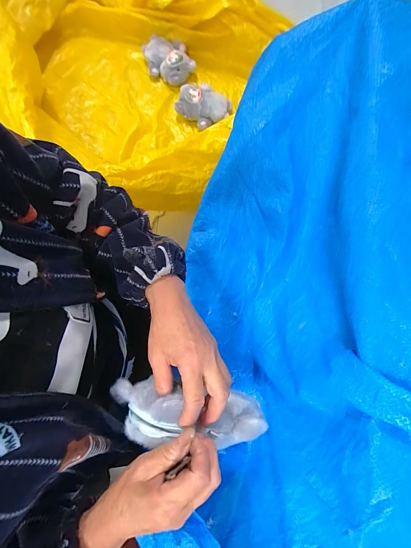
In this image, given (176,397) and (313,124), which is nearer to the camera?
(176,397)

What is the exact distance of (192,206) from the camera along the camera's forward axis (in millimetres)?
736

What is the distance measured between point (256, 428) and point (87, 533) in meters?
0.183

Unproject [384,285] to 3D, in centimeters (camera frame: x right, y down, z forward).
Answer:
(20.3, 1.4, 29.0)

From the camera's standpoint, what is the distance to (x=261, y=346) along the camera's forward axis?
1.329ft

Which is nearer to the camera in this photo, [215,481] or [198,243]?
[215,481]

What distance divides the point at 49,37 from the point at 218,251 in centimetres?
95.1

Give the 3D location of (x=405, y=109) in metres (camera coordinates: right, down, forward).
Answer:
(0.271, -0.221, 0.357)

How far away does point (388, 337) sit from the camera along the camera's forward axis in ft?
0.906

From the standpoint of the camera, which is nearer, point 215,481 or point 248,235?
point 215,481

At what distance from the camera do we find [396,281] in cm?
29.0

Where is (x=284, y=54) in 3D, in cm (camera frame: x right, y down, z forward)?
(13.1, -36.2, 43.7)

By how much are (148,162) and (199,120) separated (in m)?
0.405

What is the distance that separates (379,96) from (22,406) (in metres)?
0.541

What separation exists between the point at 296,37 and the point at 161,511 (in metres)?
0.650

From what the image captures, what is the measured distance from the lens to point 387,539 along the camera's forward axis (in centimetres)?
22.3

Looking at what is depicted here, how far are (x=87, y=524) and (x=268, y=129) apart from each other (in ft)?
1.797

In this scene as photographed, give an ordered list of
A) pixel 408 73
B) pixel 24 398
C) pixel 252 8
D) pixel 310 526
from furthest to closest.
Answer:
pixel 252 8
pixel 408 73
pixel 310 526
pixel 24 398

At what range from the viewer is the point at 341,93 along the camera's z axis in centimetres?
42.2

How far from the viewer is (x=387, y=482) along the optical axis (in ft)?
0.774

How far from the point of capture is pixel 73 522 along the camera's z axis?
0.216m

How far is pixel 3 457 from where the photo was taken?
18.2cm

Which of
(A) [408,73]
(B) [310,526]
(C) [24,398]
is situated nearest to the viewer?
(C) [24,398]
